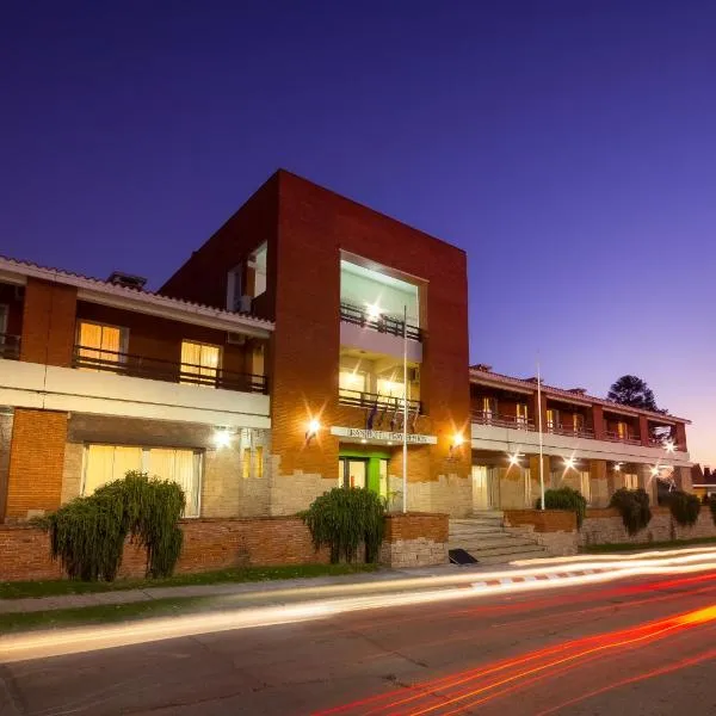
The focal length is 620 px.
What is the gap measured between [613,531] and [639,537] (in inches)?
100

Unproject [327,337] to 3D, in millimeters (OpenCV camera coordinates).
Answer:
(-1110, -762, 22469)

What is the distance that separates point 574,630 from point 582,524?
1705cm

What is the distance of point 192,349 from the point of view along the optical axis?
2225 cm

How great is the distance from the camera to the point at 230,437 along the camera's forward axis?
21578mm

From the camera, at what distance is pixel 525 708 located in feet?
19.7

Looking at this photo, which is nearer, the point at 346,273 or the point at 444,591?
the point at 444,591

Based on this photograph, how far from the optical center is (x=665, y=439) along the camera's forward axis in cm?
5616

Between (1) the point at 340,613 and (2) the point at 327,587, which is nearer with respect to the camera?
(1) the point at 340,613

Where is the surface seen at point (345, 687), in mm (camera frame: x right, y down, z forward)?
(-134, 3522, 6574)

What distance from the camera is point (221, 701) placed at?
6164 mm

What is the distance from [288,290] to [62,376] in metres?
8.06

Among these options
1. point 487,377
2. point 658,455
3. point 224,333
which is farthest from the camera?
point 658,455

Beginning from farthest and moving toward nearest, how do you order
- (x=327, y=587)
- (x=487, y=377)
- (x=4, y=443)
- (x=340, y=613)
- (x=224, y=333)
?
(x=487, y=377) > (x=224, y=333) > (x=4, y=443) > (x=327, y=587) > (x=340, y=613)

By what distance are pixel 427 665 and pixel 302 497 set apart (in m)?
13.2

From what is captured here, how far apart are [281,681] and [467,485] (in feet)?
64.3

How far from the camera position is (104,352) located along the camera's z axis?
61.6 feet

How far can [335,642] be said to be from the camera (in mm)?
8648

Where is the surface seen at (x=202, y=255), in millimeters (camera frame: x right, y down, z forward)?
(-7049, -4618, 27875)

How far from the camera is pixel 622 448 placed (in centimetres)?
3781

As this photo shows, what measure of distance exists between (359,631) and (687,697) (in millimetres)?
4543

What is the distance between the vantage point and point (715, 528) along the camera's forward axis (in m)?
34.9

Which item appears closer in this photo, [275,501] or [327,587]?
[327,587]
